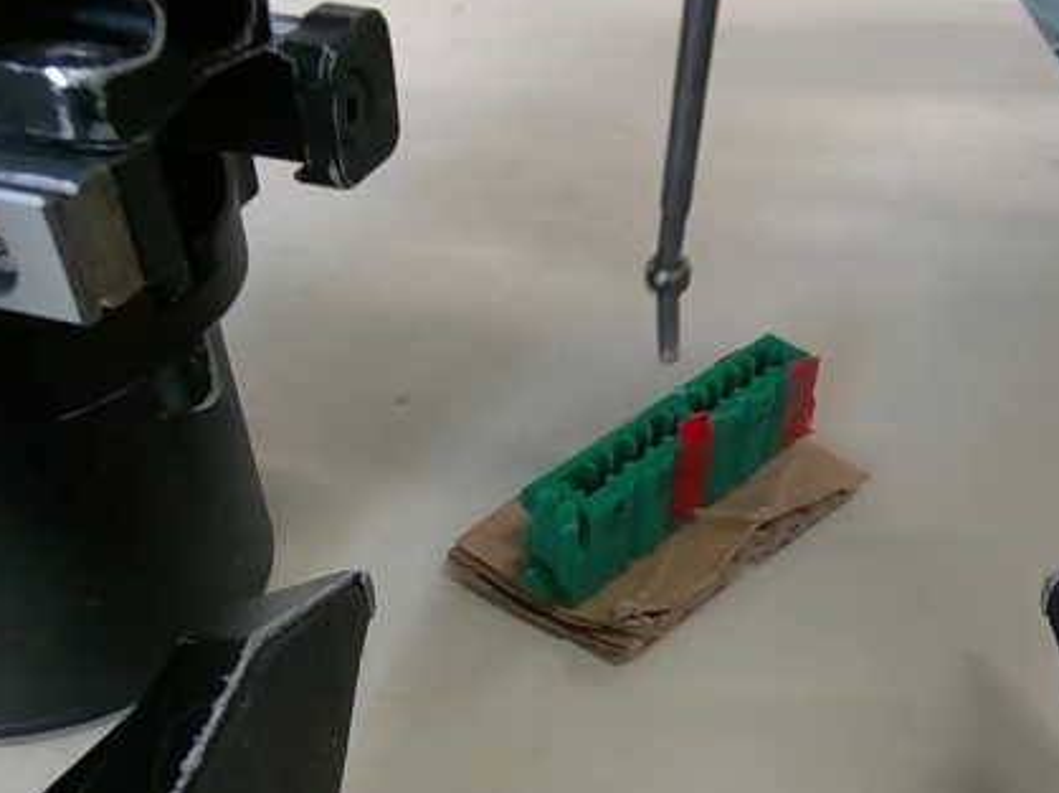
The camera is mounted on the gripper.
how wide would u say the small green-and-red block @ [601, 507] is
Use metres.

~0.014 metres

